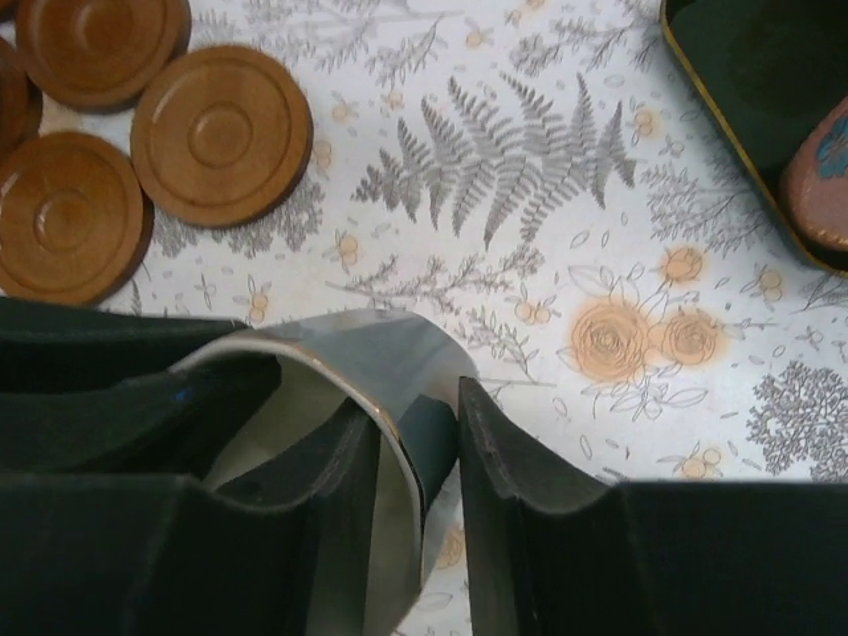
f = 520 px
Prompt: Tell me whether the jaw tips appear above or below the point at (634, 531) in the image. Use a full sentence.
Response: The jaw tips appear above the point at (634, 531) in the image.

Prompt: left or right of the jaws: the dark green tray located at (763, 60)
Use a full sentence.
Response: To center on the dark green tray located at (763, 60), the arm must translate right.

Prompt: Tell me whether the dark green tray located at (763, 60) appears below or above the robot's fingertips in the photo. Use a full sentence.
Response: The dark green tray located at (763, 60) appears above the robot's fingertips in the photo.

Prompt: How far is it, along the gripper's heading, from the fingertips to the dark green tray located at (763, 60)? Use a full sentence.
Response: The fingertips would draw level with the dark green tray located at (763, 60) after a forward move of 20.4 centimetres.

